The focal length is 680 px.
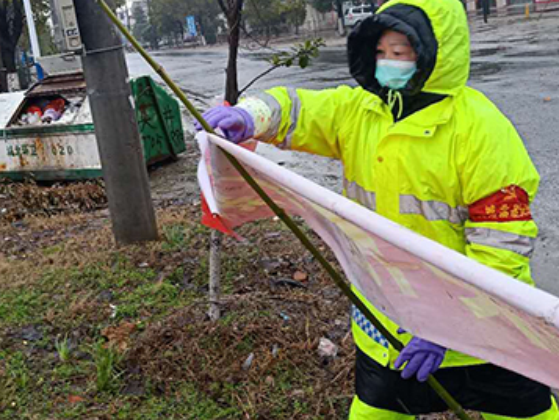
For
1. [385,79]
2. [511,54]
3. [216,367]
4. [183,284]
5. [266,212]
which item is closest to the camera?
[385,79]

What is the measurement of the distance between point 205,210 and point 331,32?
137 feet

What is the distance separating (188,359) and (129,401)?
0.37m

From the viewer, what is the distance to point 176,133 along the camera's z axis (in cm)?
866

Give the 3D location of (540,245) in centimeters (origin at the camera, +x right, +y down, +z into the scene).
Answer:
(174, 23, 483)

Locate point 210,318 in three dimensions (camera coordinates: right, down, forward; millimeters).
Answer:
(-355, 555, 3509)

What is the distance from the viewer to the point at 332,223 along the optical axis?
1.69 m

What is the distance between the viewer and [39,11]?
22381 mm

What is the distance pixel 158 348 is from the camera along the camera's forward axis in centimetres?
325

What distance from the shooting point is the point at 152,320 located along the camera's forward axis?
11.7 ft

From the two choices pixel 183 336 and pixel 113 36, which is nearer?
pixel 183 336

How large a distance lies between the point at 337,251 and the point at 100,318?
84.1 inches

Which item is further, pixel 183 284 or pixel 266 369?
pixel 183 284

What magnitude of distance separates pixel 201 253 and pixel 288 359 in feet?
5.03

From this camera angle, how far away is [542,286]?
418 centimetres

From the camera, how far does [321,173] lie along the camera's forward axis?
7228 mm

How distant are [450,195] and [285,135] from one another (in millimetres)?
549

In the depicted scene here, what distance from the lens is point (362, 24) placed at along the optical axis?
6.64 feet

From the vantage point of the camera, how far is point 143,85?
7765mm

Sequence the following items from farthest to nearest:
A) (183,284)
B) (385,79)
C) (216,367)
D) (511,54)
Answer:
(511,54)
(183,284)
(216,367)
(385,79)

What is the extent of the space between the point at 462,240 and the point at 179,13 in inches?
2403

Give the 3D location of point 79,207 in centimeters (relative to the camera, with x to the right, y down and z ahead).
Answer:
(-199, -2, 664)

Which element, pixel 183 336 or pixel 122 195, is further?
pixel 122 195
